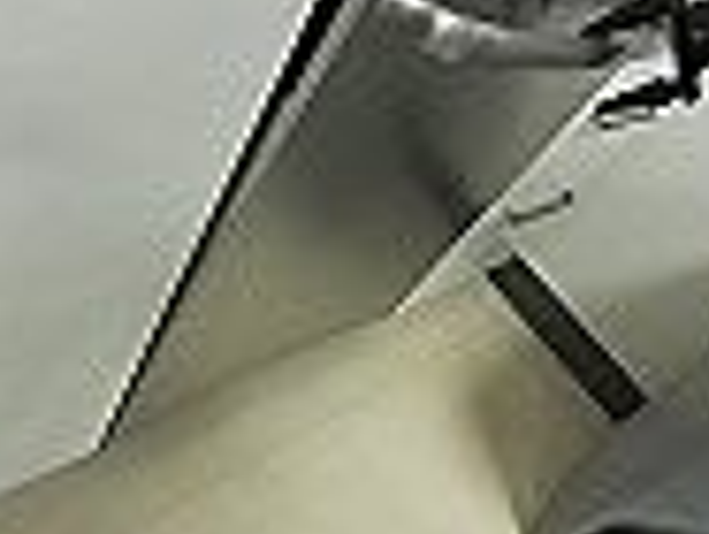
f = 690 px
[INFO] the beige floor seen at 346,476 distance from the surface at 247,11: 90.9 cm
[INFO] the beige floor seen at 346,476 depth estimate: 117.9 cm
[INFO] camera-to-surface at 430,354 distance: 148.3 cm
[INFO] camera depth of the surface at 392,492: 120.4 cm
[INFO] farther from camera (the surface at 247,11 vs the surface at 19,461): the surface at 19,461
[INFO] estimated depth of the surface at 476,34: 52.0 cm
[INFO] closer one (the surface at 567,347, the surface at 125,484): the surface at 125,484
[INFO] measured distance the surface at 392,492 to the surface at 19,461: 63.6 cm
